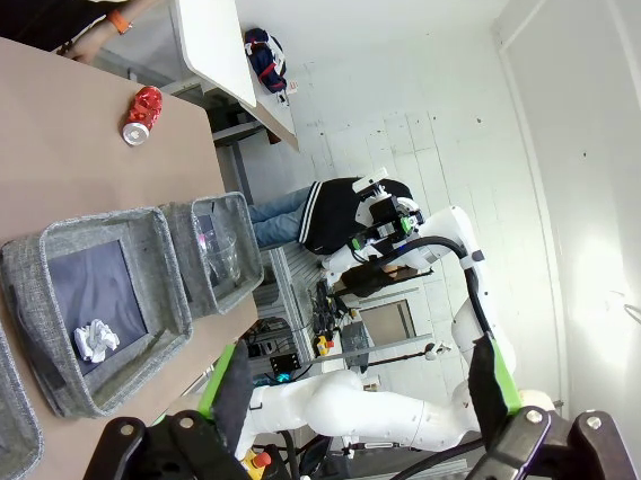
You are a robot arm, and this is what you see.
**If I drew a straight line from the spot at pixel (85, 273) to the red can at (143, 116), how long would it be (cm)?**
32.9 centimeters

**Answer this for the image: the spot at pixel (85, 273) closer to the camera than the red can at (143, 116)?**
yes

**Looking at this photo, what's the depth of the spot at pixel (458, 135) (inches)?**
Close to 128.7 inches.

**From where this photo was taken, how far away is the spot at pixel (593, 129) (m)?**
Approximately 2.140 meters.

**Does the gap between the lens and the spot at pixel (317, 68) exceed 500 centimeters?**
no

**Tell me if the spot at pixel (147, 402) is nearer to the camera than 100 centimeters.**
yes

